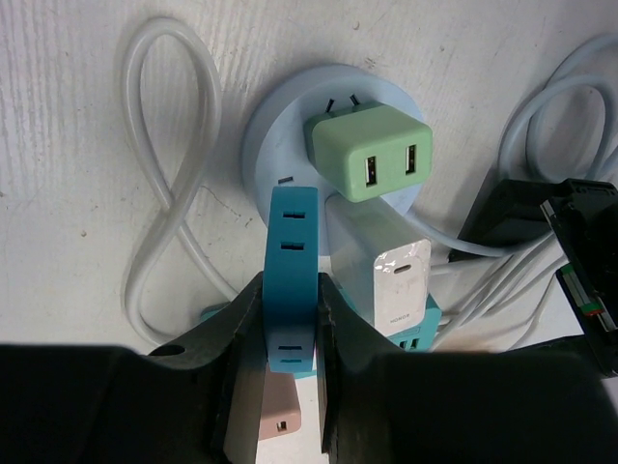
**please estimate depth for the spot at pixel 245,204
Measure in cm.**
22.0 centimetres

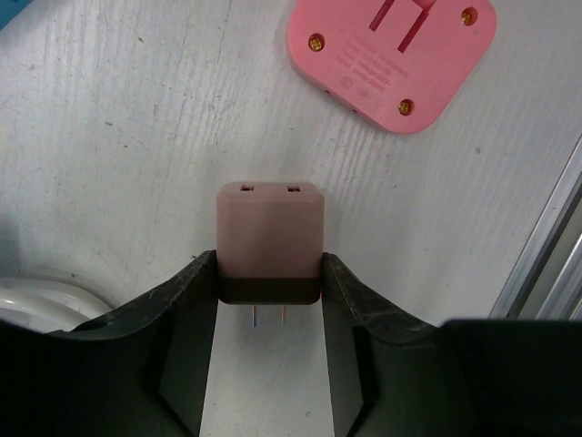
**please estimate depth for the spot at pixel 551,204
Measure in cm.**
16.2 centimetres

